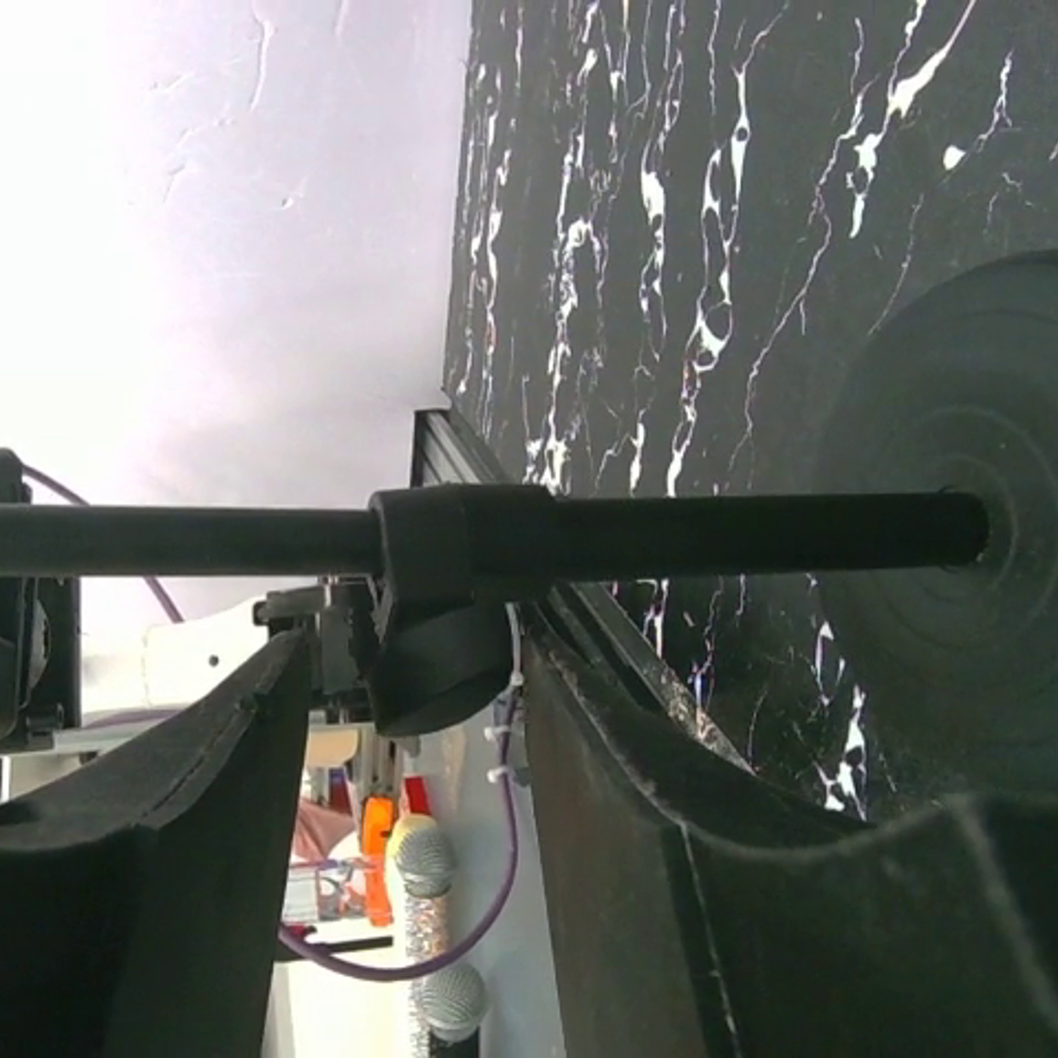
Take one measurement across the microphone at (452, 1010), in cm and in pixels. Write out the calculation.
Physical size ≈ 4.4 cm
Endpoints: (422, 1010), (486, 1010)
Apparent size = 486 − 422 = 64 px
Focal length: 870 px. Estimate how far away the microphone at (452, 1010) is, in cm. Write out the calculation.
Distance from the camera = focal length × physical size / apparent size = 870 × 4.4 / 64 = 59.8 cm
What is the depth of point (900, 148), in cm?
22.3
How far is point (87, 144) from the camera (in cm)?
62.8
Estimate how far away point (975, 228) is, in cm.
20.2
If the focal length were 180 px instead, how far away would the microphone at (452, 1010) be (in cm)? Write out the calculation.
Distance from the camera = focal length × physical size / apparent size = 180 × 4.4 / 64 = 12.4 cm
